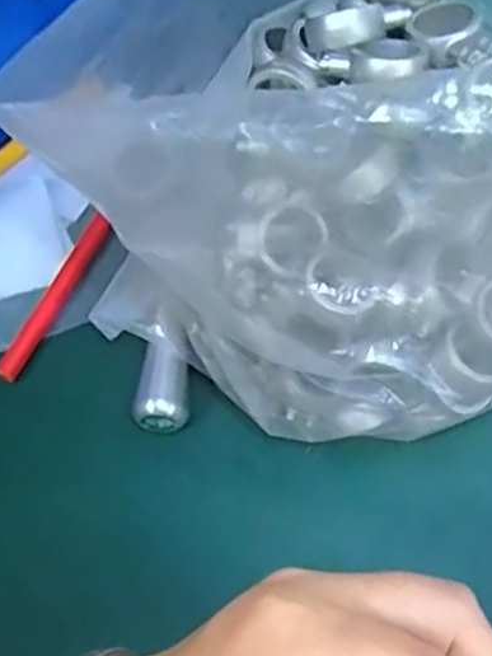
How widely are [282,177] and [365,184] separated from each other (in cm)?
2.6

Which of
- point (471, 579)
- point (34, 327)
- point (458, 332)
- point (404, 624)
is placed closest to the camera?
point (404, 624)

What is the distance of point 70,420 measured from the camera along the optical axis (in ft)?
1.088

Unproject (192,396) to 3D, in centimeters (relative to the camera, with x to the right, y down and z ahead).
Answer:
(-2.1, 2.9, 32.3)

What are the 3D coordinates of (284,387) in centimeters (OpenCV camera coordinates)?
(1.4, 2.2, 28.0)

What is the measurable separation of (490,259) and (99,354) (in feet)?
0.555

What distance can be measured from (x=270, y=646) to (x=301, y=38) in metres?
0.196

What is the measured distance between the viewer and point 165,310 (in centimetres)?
32.8

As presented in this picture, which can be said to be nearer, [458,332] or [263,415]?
[458,332]

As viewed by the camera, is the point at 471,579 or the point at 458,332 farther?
the point at 471,579

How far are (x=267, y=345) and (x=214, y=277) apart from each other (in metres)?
0.029

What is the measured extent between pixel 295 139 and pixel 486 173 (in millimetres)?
64

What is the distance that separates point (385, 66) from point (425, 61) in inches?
0.54

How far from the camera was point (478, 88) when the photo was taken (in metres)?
0.258

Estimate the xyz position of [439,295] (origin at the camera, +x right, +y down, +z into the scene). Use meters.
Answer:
(0.061, -0.010, 0.242)

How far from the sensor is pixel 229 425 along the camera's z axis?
31.9 centimetres

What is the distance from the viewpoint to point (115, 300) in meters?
0.334

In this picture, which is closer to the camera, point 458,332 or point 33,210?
point 458,332

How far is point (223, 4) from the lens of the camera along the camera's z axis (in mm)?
290

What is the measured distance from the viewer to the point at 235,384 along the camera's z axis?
295 mm

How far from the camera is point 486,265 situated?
251mm

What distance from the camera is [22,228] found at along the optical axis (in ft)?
1.250

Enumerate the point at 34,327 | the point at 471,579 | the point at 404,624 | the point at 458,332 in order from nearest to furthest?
1. the point at 404,624
2. the point at 458,332
3. the point at 471,579
4. the point at 34,327
